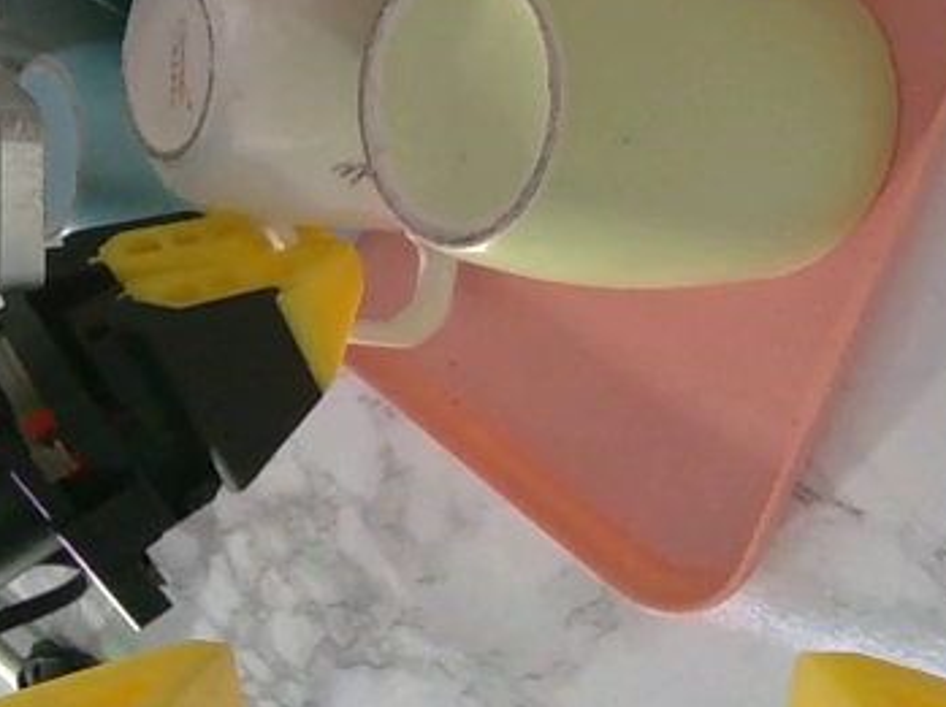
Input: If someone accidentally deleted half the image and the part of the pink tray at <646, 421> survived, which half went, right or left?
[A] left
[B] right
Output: A
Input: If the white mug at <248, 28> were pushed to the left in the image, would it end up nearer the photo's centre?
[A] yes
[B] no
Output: B
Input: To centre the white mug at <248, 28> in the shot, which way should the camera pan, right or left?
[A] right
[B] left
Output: B
